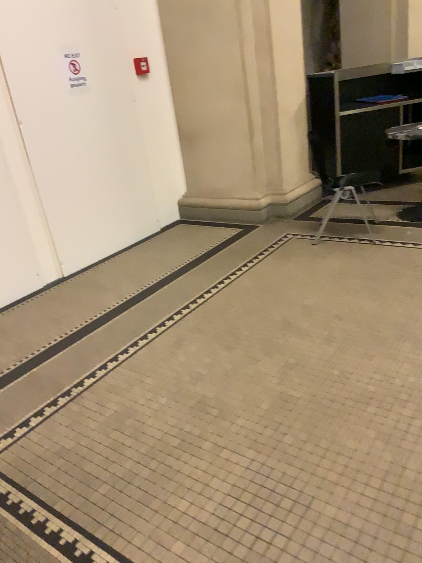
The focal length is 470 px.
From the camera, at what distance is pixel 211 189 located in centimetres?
468

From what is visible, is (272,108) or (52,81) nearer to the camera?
(52,81)

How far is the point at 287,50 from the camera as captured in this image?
425 centimetres

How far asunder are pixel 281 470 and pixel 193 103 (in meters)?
3.63

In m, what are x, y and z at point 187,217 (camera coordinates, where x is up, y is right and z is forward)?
(0.60, -0.24, 4.85)

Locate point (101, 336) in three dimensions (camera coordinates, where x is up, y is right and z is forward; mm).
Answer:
(-367, -654, 2803)

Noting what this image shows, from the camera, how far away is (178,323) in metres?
2.82

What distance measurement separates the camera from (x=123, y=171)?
4242 millimetres

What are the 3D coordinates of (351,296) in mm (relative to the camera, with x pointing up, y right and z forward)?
(-130, 853, 2809)

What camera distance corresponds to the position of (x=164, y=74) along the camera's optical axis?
449 cm

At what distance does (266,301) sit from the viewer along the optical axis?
292 cm

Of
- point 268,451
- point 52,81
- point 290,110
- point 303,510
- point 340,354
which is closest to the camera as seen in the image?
point 303,510

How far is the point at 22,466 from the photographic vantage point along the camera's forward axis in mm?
1887

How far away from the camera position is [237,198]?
4543 mm

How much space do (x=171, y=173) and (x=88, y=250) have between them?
1.31 meters

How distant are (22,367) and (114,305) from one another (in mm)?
757

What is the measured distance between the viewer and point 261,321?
8.87 ft

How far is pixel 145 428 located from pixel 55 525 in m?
0.51

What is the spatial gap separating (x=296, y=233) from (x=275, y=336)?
1.68 meters

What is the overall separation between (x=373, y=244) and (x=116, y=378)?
86.8 inches

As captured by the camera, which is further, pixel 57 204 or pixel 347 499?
pixel 57 204

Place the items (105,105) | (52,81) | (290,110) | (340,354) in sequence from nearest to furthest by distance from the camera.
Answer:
1. (340,354)
2. (52,81)
3. (105,105)
4. (290,110)

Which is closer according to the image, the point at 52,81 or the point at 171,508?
the point at 171,508
